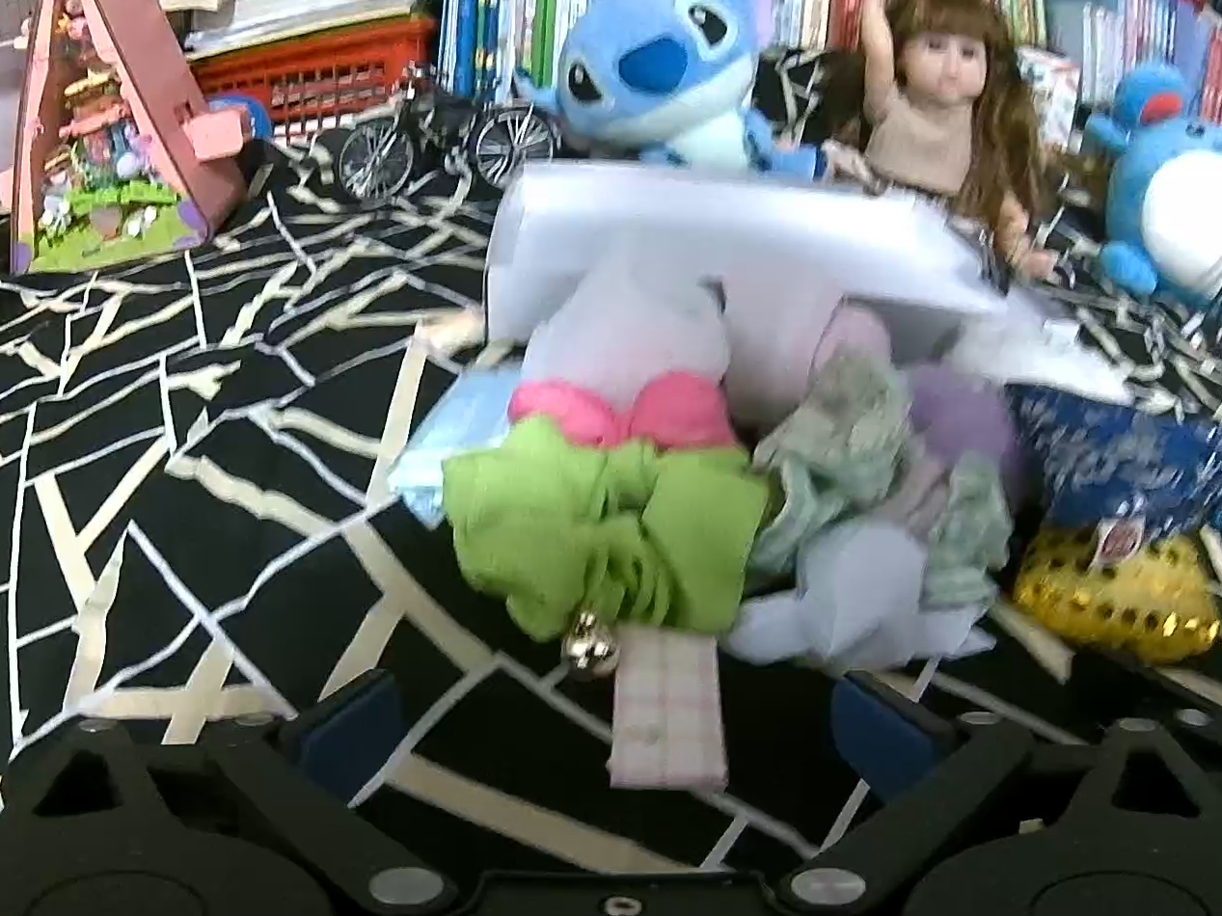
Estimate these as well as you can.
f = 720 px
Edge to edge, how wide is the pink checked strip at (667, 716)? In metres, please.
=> 0.025 metres
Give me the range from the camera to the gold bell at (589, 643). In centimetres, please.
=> 16.9 centimetres
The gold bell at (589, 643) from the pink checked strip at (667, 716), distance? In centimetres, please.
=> 2.5 centimetres
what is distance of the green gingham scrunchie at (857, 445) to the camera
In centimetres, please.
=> 18.5 centimetres
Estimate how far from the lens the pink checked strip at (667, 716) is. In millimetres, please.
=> 162 millimetres
